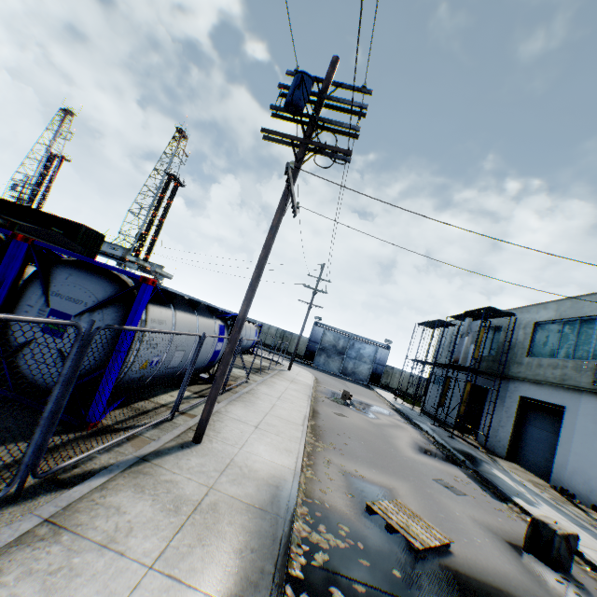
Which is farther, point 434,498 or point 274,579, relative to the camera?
point 434,498

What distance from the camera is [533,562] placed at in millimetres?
6715

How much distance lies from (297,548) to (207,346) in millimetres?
6750

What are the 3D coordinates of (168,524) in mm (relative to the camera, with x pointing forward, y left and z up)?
(3912, 1705, -2965)

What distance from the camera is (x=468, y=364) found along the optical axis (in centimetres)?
2031

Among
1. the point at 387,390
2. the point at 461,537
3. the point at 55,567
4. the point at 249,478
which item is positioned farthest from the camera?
the point at 387,390

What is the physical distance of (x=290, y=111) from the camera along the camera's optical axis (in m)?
7.26

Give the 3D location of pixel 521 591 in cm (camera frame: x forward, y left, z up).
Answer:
(547, -409, -537)

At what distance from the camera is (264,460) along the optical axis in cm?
677

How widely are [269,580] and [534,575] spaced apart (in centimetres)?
636

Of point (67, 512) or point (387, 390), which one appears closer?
point (67, 512)

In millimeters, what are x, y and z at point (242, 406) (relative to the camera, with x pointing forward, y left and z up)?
(10422, 1938, -3762)

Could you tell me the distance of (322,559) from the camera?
452 centimetres

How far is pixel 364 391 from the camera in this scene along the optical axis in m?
32.2

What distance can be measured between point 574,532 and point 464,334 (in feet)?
55.0

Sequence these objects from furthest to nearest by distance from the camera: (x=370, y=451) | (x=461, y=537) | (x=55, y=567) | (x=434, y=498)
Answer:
1. (x=370, y=451)
2. (x=434, y=498)
3. (x=461, y=537)
4. (x=55, y=567)

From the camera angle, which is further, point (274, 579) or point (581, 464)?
point (581, 464)

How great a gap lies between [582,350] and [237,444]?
59.2ft

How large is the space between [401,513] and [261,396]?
7.31 m

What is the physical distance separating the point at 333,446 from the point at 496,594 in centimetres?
544

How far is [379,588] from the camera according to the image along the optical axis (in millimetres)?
4355

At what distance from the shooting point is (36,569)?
111 inches

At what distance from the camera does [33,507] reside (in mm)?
3467
